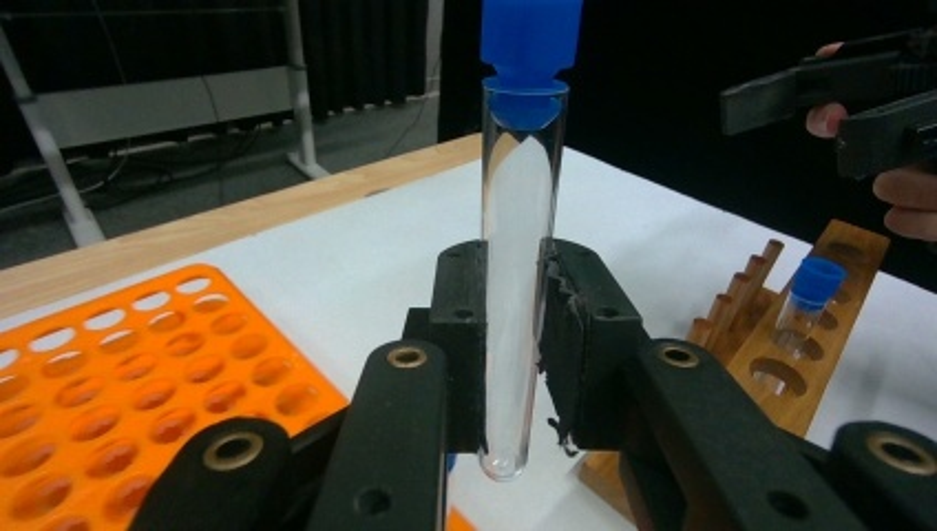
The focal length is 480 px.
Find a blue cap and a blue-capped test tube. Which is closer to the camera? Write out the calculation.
Blue cap: pixel (820, 273), depth ≈ 19.8 cm
Blue-capped test tube: pixel (529, 27), depth ≈ 6.5 cm
Depths: 6.5 < 19.8
Closer: blue-capped test tube
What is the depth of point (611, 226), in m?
0.472
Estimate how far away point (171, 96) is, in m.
1.470
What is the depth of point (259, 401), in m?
0.215
